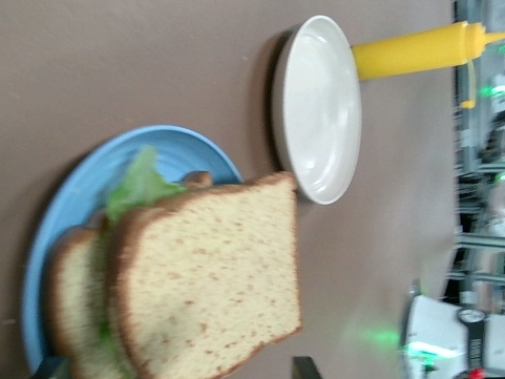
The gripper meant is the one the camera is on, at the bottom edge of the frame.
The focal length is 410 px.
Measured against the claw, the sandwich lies left.
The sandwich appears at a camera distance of 22 cm.
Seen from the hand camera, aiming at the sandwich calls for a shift up.
